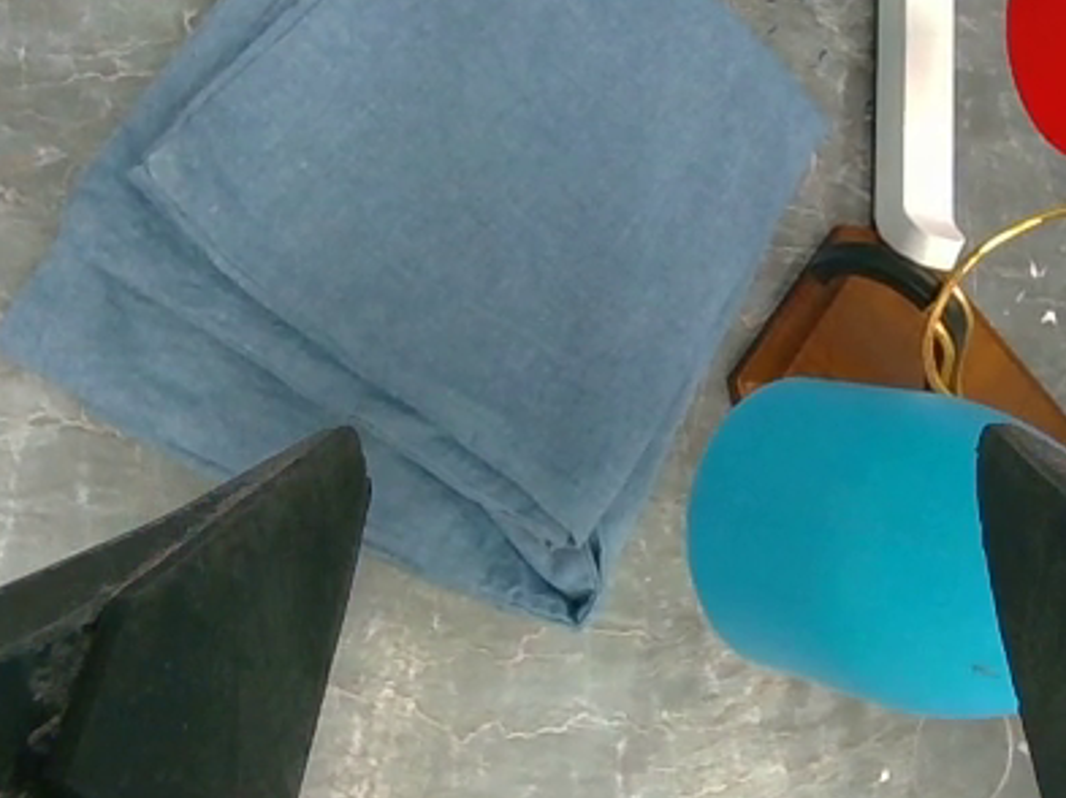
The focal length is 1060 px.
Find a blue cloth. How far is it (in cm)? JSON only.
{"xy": [451, 191], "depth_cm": 35.5}
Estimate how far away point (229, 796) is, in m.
0.104
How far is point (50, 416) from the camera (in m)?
0.302
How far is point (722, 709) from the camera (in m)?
0.406
